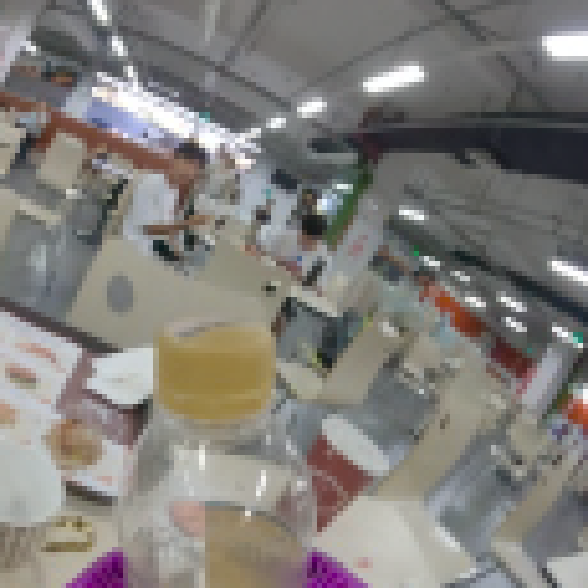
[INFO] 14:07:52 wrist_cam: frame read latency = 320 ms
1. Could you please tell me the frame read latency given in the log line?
320 ms
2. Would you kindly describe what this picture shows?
A tilted view of an indoor eating area shows a capped clear bottle up close, with a tray, a red and white cup, pale chairs and seated people behind it.
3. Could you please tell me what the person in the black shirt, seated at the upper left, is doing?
That person's shirt is white, not black.
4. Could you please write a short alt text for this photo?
A clear bottle with a yellow cap in front of tables and chairs in a large dining area.
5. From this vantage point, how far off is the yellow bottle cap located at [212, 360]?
8.5 cm
